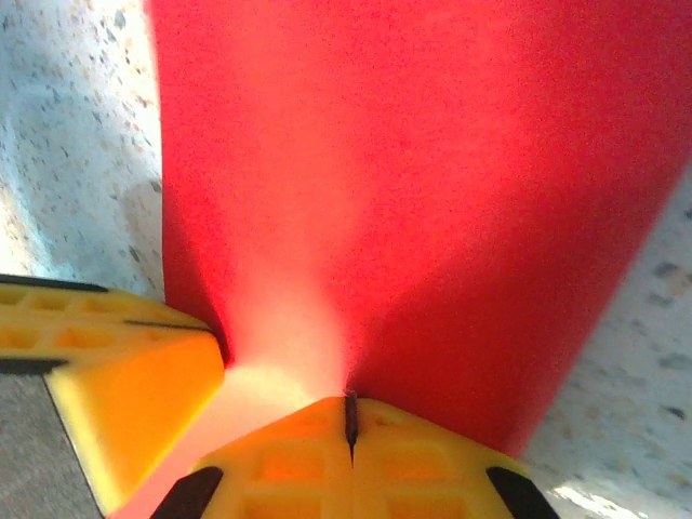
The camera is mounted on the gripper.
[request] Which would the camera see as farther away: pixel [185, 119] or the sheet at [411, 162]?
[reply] pixel [185, 119]
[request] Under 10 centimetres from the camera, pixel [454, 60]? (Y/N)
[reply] Y.
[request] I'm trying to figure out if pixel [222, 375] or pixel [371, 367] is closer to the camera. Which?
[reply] pixel [371, 367]
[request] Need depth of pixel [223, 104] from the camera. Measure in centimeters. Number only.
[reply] 8.1
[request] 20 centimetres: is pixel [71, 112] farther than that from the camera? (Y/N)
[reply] N.
